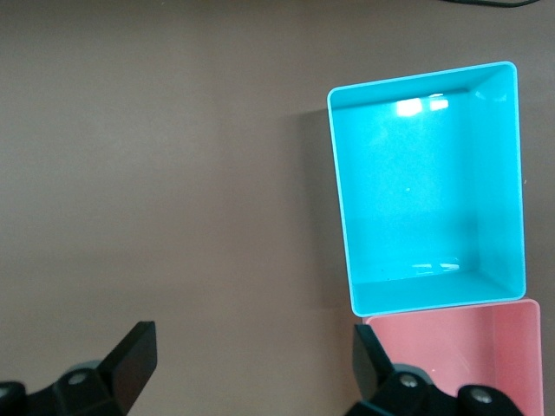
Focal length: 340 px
[request] So how far is the pink bin near (460, 347) from the blue bin near (425, 199)? Roughly is fine.
[reply] 0.27 m.
[request] please estimate depth for the spot at (170, 61)
Roughly is fine.
[reply] 0.54 m.
[request] Compare the depth of the spot at (29, 366) and the blue bin near (425, 199). Which is farther?
[reply] The spot at (29, 366).
